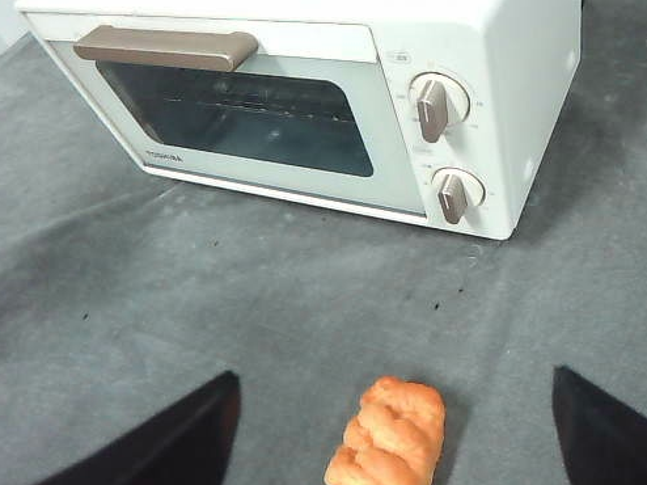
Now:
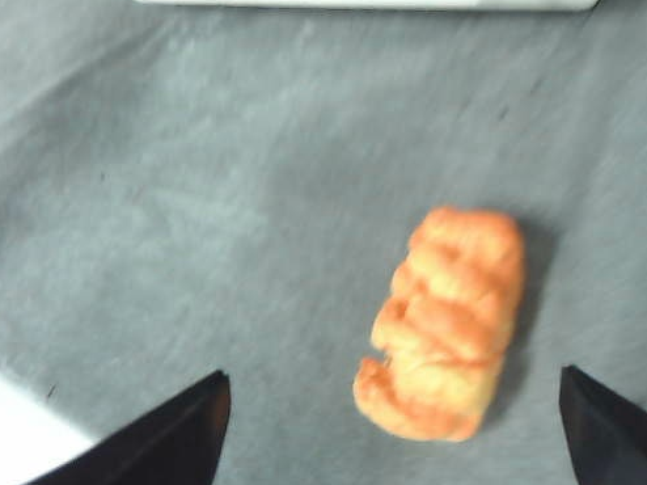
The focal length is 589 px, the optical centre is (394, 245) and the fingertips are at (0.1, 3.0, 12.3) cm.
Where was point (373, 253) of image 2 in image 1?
[327, 407]
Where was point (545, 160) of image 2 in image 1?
[464, 346]
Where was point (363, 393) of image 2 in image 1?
out of view
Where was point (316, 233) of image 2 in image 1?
[279, 386]
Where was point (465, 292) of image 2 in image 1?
[402, 445]
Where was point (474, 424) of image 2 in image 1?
out of view
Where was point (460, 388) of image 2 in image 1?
out of view
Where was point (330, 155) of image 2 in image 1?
[297, 321]
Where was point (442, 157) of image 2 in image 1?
[387, 334]
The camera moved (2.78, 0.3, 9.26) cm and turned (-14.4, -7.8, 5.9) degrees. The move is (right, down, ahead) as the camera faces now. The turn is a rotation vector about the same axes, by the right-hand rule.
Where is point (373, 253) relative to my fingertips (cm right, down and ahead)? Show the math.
Match in image 1: (327, 407)
Lens distortion: small
With the camera's turn undone = (327, 407) rotated by (14.4, 7.8, -5.9) degrees = (418, 256)
Disparity in x = 418 - 373 = 45 px
Pixels from centre = 418 - 394 = 24 px
Depth = (focal length * move right - pixels from centre * move ahead) / disparity = (589 * 2.78 - 24 * 9.26) / 45 = (1637.42 - 222.24) / 45 = 1415.18 / 45 = 31.4 cm
Right of the camera = (x - centre x) * depth / focal length = (373 - 394) * 31.4 / 589 = -1.1 cm
Down from the camera = (y - centre y) * depth / focal length = (253 - 245) * 31.4 / 589 = 0.4 cm
Offset = (right, down, depth) - fingertips = (-1.1, 0.4, 31.4) - (0.1, 3.0, 12.3) = (-1.2, -2.6, 19.1) cm
Would the fingertips close on that exact spot? no
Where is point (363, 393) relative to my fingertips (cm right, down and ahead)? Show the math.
Match in image 1: out of view, so can't triangulate
Depth by eye ~ 25.4 cm
Right of the camera = (x - centre x) * depth / focal length = (363 - 394) * 25.4 / 589 = -1.3 cm
Down from the camera = (y - centre y) * depth / focal length = (393 - 245) * 25.4 / 589 = 6.4 cm
Offset = (right, down, depth) - fingertips = (-1.3, 6.4, 25.4) - (0.1, 3.0, 12.3) = (-1.4, 3.4, 13.1) cm
Would the fingertips close on that exact spot? no
